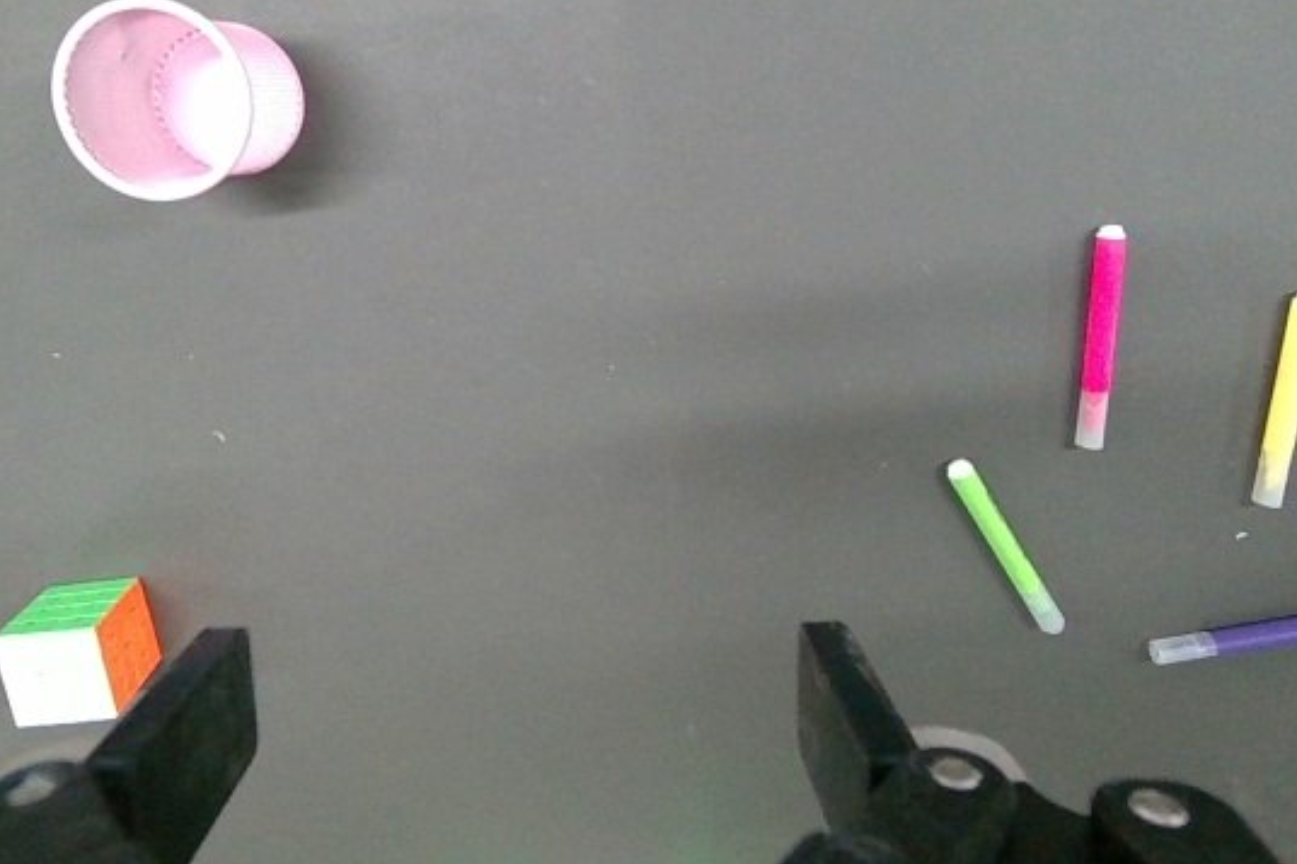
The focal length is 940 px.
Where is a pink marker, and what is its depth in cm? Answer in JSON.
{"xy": [1109, 248], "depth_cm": 52.6}
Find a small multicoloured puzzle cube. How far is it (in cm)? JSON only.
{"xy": [78, 649], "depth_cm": 54.1}
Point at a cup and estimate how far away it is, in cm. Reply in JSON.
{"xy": [175, 102], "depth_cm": 50.6}
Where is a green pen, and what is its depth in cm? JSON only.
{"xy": [964, 480], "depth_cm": 56.3}
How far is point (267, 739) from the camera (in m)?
0.618
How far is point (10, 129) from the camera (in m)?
0.517
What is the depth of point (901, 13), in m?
0.502
